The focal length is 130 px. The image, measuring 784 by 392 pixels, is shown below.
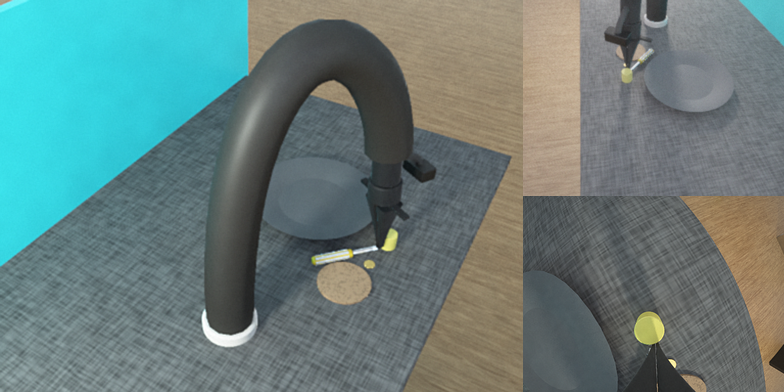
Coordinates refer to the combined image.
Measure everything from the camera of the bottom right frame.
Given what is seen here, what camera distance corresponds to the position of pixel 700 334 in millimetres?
160

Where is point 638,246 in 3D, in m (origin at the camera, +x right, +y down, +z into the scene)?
(-0.019, -0.058, 0.154)

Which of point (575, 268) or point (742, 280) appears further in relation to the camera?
point (742, 280)

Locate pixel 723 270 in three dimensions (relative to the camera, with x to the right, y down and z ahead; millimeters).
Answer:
(96, -32, 159)

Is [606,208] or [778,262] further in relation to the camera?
[778,262]

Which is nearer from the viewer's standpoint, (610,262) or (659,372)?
(659,372)

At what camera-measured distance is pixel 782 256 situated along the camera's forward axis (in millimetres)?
1121

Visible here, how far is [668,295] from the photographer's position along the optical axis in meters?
0.157

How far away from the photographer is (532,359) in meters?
0.144

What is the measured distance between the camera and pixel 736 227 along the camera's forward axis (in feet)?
3.538

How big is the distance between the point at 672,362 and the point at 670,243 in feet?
0.503

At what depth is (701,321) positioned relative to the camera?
0.523 ft

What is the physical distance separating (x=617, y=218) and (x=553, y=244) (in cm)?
10.5

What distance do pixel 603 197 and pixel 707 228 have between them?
46.71 inches

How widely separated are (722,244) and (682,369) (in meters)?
1.246

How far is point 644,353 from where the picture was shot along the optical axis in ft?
0.515

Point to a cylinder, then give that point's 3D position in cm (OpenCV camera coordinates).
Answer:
(649, 328), at (-0.4, 3.4, 12.5)

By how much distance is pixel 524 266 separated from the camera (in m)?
0.145

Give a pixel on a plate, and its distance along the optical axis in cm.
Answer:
[562,340], 14.7 cm
